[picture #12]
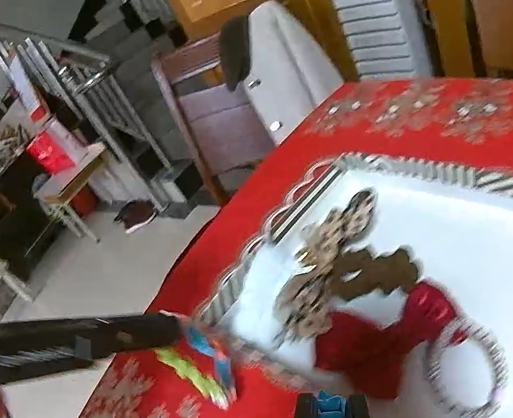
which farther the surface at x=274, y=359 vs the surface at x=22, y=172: The surface at x=22, y=172
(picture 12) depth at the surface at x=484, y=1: 721 mm
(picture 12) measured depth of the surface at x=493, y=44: 769 mm
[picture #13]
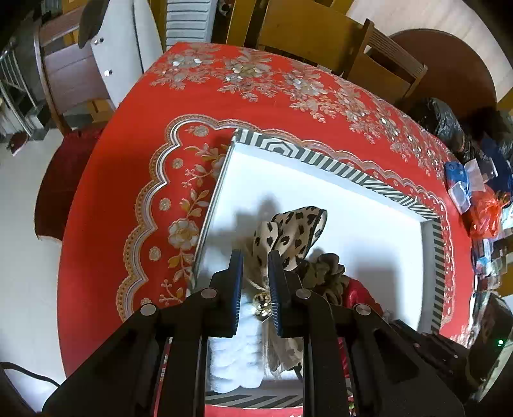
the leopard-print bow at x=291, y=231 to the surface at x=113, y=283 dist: 156 mm
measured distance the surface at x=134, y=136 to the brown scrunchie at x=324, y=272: 237 mm
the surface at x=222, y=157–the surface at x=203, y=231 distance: 92 mm
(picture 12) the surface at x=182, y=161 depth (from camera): 2413 mm
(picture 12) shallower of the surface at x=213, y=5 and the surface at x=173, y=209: The surface at x=213, y=5
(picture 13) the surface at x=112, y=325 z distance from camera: 116 mm
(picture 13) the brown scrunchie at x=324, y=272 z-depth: 156 mm
